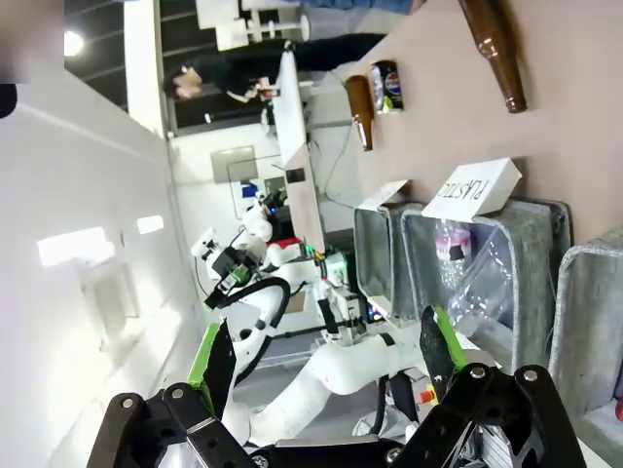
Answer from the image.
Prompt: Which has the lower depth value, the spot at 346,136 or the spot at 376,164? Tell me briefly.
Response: The spot at 376,164 is nearer the lens.

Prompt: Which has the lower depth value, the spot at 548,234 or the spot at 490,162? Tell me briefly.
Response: The spot at 548,234 is nearer the lens.

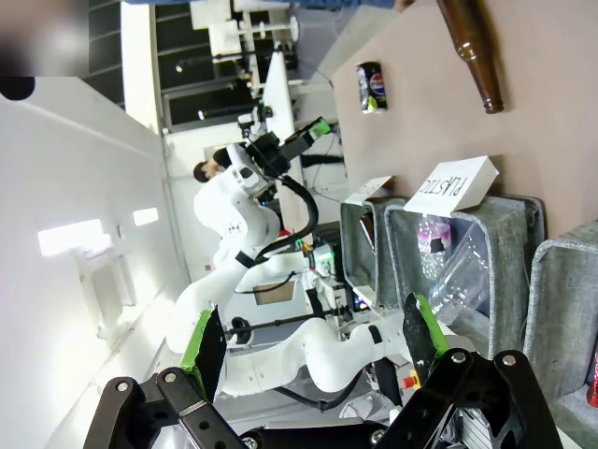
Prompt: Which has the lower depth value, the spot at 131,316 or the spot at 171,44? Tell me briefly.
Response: The spot at 131,316 is nearer the lens.

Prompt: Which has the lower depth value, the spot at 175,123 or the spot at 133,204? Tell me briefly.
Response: The spot at 133,204 is nearer the lens.

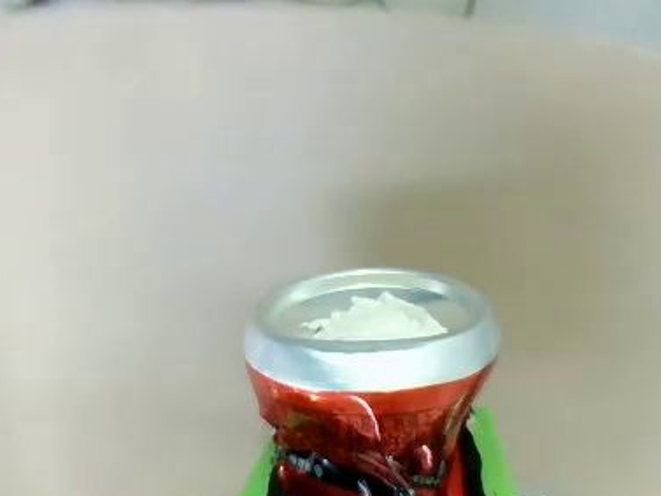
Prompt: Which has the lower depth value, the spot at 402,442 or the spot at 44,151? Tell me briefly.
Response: The spot at 402,442 is nearer the lens.

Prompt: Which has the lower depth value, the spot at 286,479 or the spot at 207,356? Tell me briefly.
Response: The spot at 286,479 is nearer the lens.

